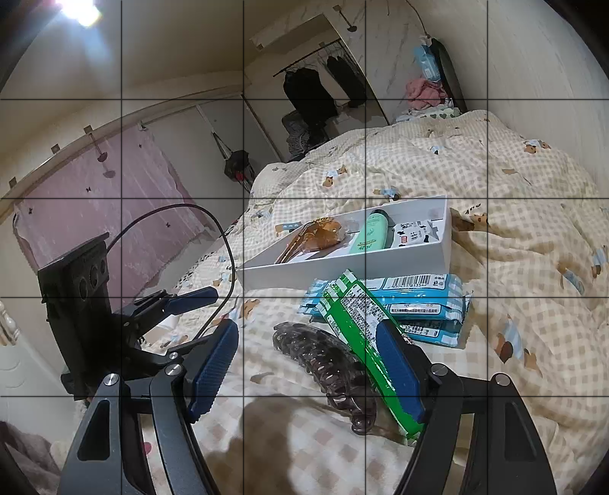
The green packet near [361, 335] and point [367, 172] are 43.7 cm apart.
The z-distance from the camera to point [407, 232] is 25.9 cm.
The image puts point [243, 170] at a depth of 223.7 cm.
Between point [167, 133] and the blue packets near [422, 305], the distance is 234.0 cm.
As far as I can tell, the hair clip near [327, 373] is 12.6 cm from the camera.
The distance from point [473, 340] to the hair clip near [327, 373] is 9.1 cm.
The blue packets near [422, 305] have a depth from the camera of 13.2 cm.
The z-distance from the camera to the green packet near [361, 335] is 14.2 cm.
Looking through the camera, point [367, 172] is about 49.0 cm away.
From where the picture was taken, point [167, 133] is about 163.5 cm away.
